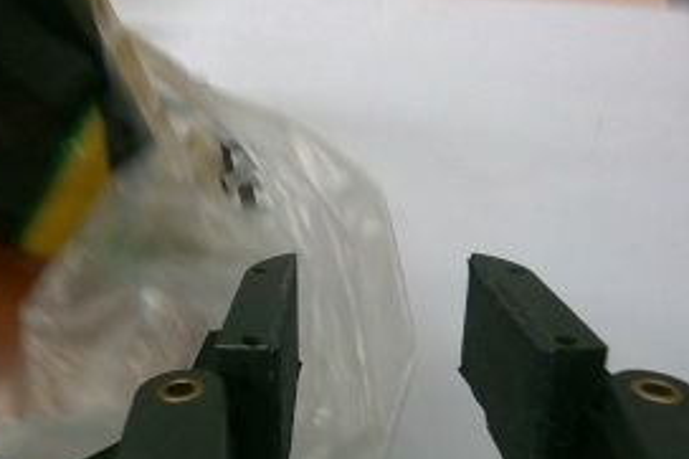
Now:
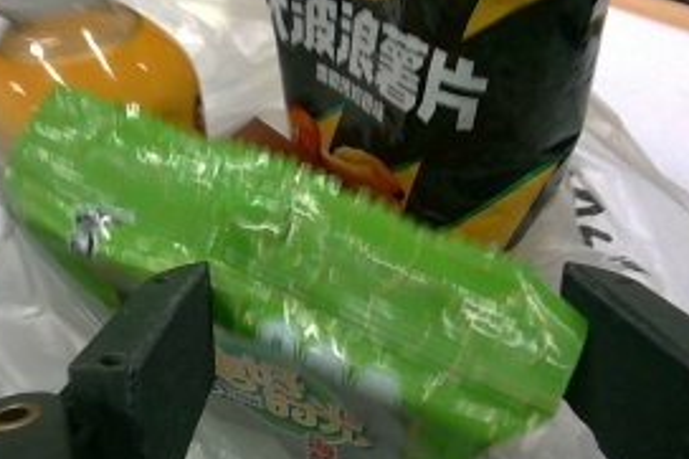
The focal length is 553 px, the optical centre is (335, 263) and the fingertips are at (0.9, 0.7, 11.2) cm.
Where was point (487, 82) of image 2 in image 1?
out of view
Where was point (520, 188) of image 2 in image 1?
[77, 155]
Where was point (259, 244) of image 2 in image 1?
out of view
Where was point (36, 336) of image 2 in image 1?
out of view
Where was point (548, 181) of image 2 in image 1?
[114, 138]
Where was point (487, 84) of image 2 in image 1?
out of view
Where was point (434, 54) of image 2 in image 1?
out of view
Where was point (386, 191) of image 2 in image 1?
out of view
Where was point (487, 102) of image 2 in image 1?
out of view
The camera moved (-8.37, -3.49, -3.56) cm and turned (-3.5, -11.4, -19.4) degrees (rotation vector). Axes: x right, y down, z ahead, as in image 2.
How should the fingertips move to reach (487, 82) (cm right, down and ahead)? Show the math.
Same point in image 1: out of view, so can't triangulate
Depth ~ 15.8 cm
Right of the camera = (x - centre x) * depth / focal length = (487 - 335) * 15.8 / 553 = 4.3 cm
Down from the camera = (y - centre y) * depth / focal length = (82 - 263) * 15.8 / 553 = -5.2 cm
Offset = (right, down, depth) - fingertips = (4.3, -5.2, 15.8) - (0.9, 0.7, 11.2) = (3.4, -5.9, 4.6) cm
If I closed now, would that point be between the fingertips? no
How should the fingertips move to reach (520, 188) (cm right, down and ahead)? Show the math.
Same point in image 1: (77, 155)
Lens distortion: small
Corrected for the turn = (77, 155) rotated by (3.5, 11.4, 19.4) degrees = (248, 69)
Disparity in x = 248 - 520 = -272 px
Pixels from centre = 248 - 335 = -87 px
Depth = (focal length * move right - pixels from centre * move ahead) / disparity = (553 * (-8.37) - (-87) * (-3.56)) / (-272) = (-4628.61 - 309.72) / (-272) = -4938.33 / (-272) = 18.2 cm
Right of the camera = (x - centre x) * depth / focal length = (520 - 335) * 18.2 / 553 = 6.1 cm
Down from the camera = (y - centre y) * depth / focal length = (188 - 263) * 18.2 / 553 = -2.5 cm
Offset = (right, down, depth) - fingertips = (6.1, -2.5, 18.2) - (0.9, 0.7, 11.2) = (5.2, -3.2, 7.0) cm
If I closed now, would that point be between the fingertips? no
